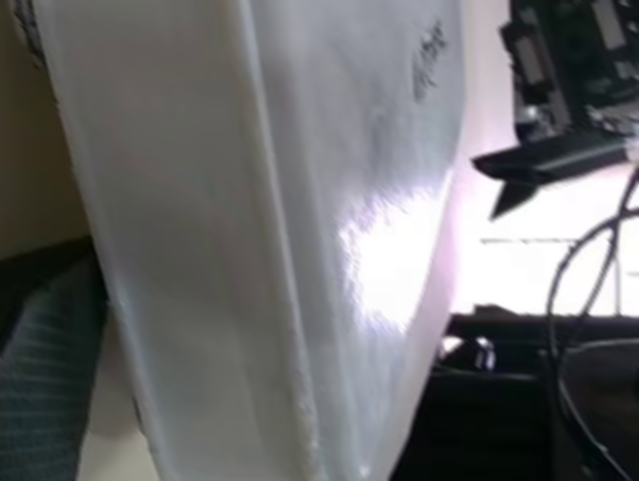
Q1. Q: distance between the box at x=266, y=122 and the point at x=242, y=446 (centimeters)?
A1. 3.9 centimetres

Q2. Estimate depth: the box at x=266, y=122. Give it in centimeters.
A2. 7.5 centimetres

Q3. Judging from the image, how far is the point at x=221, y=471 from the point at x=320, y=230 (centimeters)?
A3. 3.4 centimetres

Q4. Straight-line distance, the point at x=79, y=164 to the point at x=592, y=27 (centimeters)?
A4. 26.6 centimetres

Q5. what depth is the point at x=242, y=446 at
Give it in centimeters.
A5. 9.3 centimetres

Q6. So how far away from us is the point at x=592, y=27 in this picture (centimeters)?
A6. 30.1 centimetres

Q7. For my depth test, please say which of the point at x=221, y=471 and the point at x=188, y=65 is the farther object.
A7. the point at x=221, y=471

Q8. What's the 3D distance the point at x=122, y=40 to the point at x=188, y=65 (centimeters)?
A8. 0.6 centimetres

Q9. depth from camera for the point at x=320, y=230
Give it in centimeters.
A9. 8.1 centimetres

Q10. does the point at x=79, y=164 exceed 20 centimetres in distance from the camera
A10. nope

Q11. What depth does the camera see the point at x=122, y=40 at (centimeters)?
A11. 7.3 centimetres

